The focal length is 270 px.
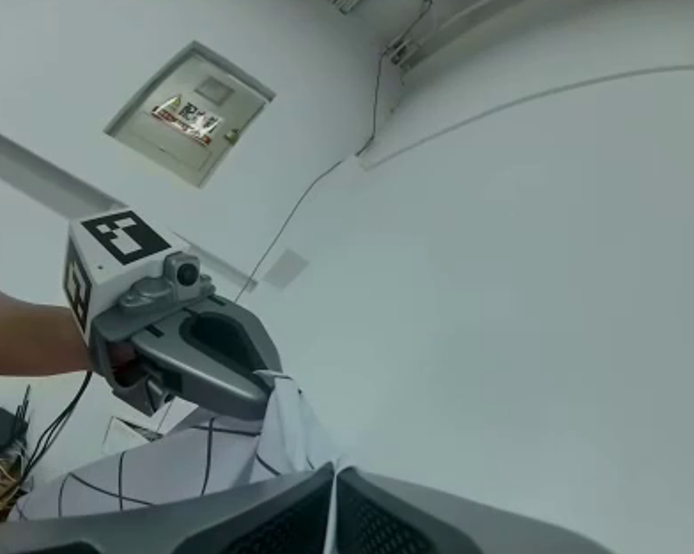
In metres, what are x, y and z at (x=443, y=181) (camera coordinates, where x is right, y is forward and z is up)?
(0.224, 0.624, 0.231)

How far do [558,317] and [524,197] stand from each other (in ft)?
0.768

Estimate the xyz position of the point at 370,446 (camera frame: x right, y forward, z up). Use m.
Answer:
(0.037, 0.340, -0.247)

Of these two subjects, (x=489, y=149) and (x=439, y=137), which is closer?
(x=489, y=149)

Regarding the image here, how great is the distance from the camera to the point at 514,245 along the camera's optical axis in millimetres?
373

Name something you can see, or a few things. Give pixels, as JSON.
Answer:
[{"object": "tablecloth", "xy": [165, 461]}]

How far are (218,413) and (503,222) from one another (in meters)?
0.468

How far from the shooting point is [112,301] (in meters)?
0.152

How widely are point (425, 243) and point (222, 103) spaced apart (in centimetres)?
106.6

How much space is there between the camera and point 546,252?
324 millimetres

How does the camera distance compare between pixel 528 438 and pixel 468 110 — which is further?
pixel 468 110

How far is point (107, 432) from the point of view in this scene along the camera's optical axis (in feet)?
2.489

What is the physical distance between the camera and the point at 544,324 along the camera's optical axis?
0.272m

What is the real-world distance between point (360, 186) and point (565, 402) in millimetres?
958

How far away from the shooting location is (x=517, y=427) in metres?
0.224

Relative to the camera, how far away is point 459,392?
0.301 metres

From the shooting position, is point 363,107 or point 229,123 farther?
point 363,107

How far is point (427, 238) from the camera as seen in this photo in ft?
1.774
